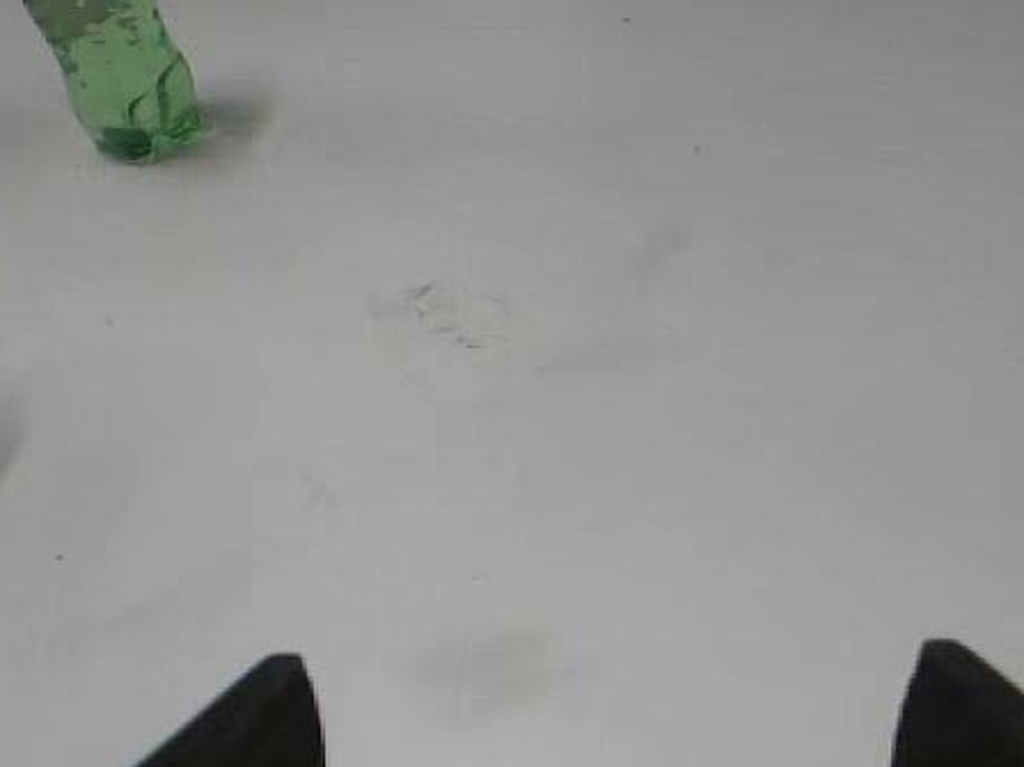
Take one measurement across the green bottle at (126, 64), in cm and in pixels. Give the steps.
True size ~ 5.3 cm
Edges: (70, 90), (172, 43)
Size in pixels = sqrt((172 - 70)**2 + (90 - 43)**2) = 112 px
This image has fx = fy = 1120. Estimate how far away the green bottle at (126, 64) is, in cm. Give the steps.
Distance = focal length * true size / size in pixels = 1120 * 5.3 / 112 = 53.0 cm
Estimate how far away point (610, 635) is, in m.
0.381
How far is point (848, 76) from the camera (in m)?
0.575
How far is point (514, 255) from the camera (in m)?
0.508
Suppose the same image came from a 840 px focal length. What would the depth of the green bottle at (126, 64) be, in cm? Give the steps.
Distance = focal length * true size / size in pixels = 840 * 5.3 / 112 = 39.8 cm
